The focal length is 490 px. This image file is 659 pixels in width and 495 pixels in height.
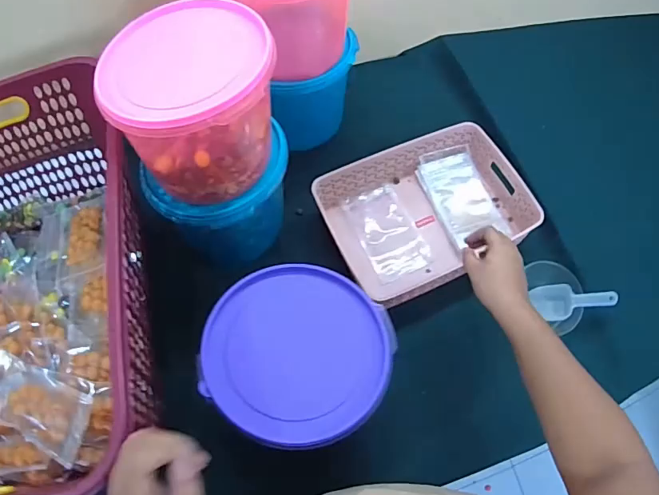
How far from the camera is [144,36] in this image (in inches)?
19.55

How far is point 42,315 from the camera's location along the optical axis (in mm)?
617

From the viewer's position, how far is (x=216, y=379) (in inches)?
20.01

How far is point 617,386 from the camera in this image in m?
0.76

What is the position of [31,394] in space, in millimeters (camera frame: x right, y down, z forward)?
(-377, 191, 520)

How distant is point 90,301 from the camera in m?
0.60

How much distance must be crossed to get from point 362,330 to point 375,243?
0.932 feet

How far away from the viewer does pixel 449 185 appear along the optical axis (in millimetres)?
838

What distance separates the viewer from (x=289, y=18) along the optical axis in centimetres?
65.3

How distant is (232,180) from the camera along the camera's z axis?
0.60 metres

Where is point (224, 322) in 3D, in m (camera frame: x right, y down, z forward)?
(-0.116, 0.085, 0.534)

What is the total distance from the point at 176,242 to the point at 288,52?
0.34m

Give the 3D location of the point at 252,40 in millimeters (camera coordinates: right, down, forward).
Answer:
(-84, -225, 498)

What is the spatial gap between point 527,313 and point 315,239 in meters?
0.37

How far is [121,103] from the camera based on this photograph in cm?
49.3

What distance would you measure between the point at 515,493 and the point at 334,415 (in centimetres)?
114.7
